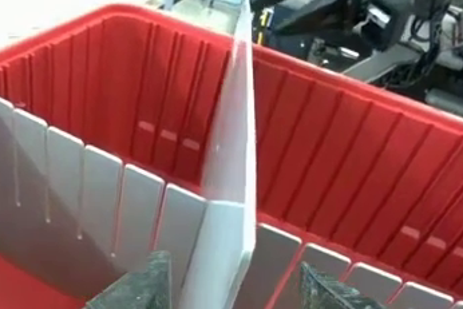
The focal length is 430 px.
Relative to my fingers, the bin @ [454, 218] is on my right.
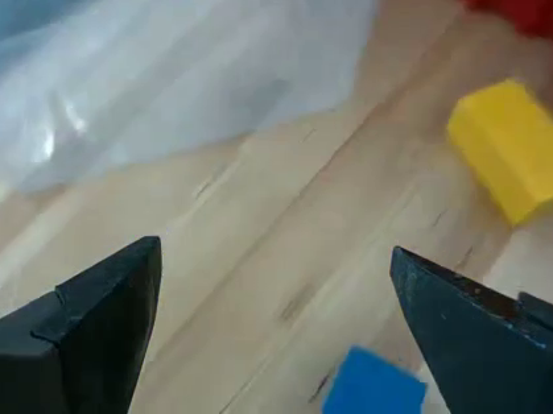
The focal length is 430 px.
Relative to my fingers, the blue block @ [375, 388] is on my right.
